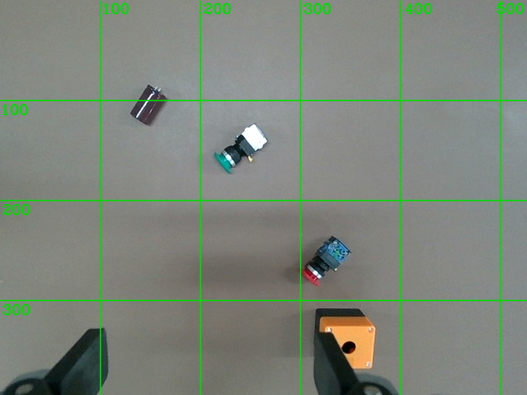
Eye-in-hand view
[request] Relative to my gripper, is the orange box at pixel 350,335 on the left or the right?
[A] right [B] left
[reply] A
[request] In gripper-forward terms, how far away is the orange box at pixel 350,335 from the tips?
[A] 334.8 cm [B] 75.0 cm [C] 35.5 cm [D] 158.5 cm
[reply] C
